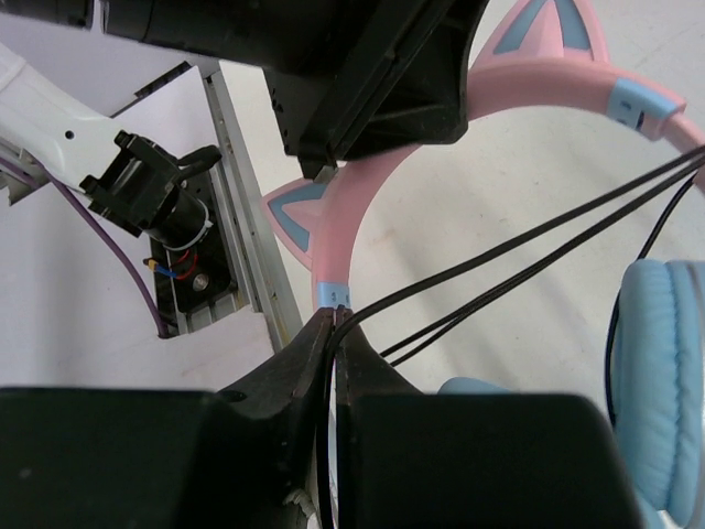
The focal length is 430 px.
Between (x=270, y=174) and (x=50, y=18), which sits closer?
(x=50, y=18)

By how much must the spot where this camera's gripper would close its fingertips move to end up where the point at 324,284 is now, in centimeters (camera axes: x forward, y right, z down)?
(5.4, -0.7, -1.0)

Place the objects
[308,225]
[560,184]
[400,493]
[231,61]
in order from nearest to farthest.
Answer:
[400,493]
[231,61]
[308,225]
[560,184]

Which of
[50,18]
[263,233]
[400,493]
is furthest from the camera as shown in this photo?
[263,233]

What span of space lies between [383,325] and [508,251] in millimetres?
122

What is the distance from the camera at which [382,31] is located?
11.1cm

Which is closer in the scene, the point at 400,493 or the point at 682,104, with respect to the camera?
the point at 400,493

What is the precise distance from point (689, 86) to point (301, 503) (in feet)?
1.50

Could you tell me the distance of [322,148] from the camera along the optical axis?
0.14 meters

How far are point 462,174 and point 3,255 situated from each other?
0.66 m

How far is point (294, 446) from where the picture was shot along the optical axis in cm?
5.0

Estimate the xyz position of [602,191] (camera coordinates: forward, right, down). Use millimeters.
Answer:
(353, 206, -66)

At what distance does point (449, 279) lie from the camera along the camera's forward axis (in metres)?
0.37

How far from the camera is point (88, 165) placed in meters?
0.35

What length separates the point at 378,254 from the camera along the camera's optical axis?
1.330 ft

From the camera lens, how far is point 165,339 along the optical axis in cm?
45.7

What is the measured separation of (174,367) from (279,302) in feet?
0.42

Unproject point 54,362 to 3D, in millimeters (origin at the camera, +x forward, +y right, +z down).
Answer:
(505, -353, 107)

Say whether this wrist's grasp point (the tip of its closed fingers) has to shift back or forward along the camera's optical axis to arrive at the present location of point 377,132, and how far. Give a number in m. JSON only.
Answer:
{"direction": "forward", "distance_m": 0.028}

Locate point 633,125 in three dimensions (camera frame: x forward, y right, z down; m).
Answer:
(0.165, 0.109, -0.056)

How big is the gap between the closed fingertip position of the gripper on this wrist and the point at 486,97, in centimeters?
12.1

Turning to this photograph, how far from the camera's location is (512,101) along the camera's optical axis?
0.19m

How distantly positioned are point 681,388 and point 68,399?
154 mm

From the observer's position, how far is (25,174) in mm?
657

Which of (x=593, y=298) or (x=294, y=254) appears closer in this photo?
(x=294, y=254)

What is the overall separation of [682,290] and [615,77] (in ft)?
0.27

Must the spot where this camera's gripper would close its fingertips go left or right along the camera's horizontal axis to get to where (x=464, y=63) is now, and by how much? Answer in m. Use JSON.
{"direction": "right", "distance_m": 0.047}
